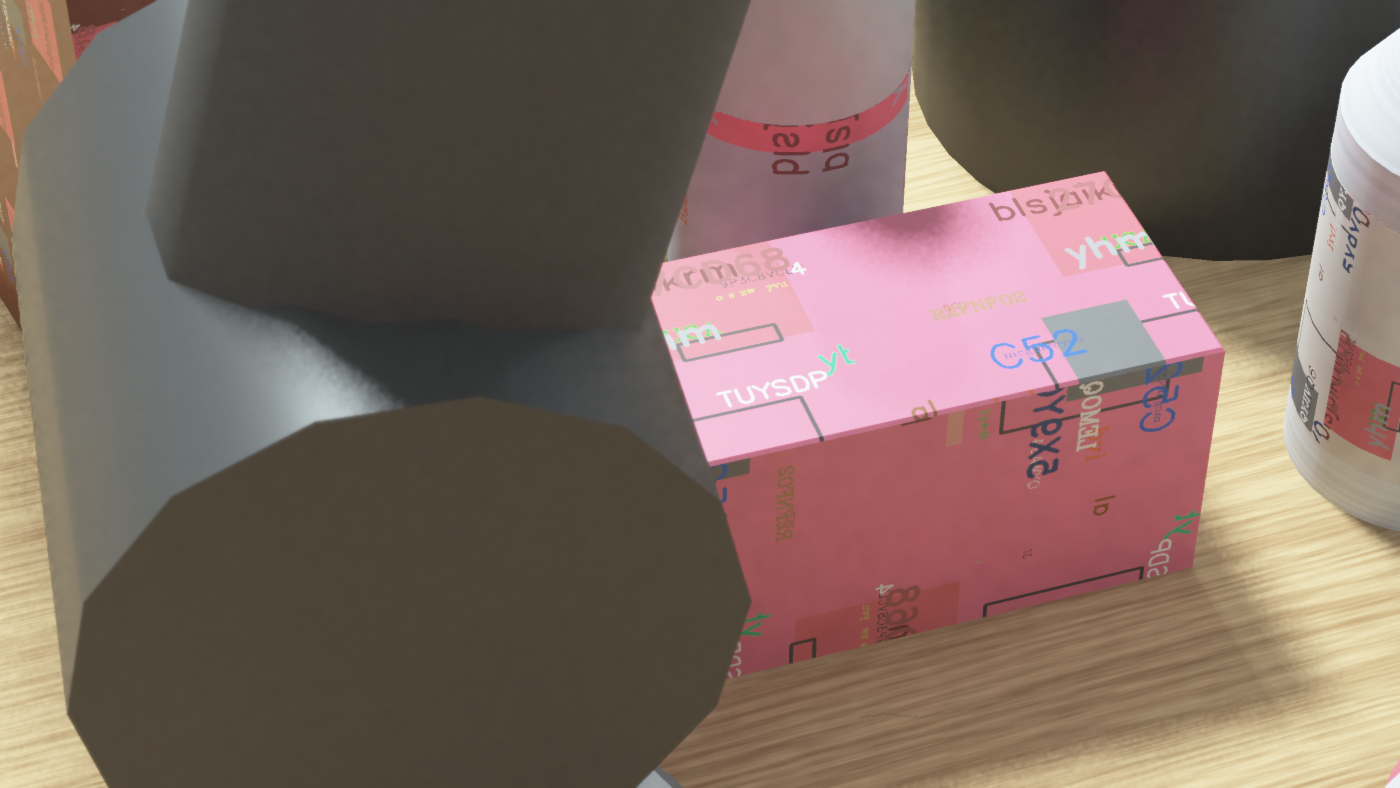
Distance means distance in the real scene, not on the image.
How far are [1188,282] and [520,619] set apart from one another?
0.385m

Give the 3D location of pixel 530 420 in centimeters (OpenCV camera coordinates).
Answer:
(-2.5, 0.4, 46.1)

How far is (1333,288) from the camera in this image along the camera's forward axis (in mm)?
739

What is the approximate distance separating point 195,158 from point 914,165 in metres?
0.422

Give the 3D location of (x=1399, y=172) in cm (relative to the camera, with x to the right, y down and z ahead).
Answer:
(15.6, -5.0, 70.2)

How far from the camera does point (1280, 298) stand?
83.0 centimetres

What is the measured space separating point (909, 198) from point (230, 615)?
417mm

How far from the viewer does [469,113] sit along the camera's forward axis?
1.459ft

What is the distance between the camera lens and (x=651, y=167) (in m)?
0.466

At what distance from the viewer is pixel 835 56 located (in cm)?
73.3

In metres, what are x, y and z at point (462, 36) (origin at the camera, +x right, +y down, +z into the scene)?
(-0.033, -0.050, 0.436)

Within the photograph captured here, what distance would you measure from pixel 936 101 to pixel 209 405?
0.439 metres

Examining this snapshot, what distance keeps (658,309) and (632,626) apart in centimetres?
22.9

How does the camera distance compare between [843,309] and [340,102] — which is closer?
[340,102]

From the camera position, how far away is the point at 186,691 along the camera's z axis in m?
0.482

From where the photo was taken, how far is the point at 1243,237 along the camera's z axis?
0.836 m

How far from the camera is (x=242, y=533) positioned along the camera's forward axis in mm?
463

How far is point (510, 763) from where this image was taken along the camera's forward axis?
511 millimetres

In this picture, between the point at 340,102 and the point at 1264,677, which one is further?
the point at 1264,677

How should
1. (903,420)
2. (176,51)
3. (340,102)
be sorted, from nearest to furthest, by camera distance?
1. (340,102)
2. (176,51)
3. (903,420)

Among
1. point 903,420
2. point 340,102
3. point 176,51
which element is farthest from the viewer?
point 903,420

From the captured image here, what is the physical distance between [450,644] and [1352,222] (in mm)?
311
